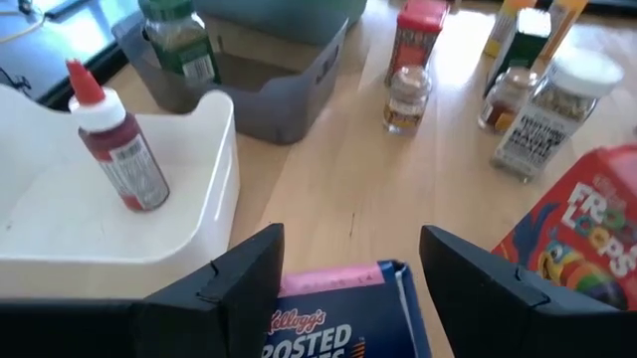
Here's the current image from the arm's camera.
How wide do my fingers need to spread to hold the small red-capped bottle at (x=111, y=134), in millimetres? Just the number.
33

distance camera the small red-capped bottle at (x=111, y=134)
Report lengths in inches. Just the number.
8.1

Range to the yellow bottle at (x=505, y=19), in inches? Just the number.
15.9

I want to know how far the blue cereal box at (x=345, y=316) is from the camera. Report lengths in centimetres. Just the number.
9.7

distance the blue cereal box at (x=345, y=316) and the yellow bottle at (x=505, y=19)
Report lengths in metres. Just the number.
0.453

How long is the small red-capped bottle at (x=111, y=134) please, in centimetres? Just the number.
11.5

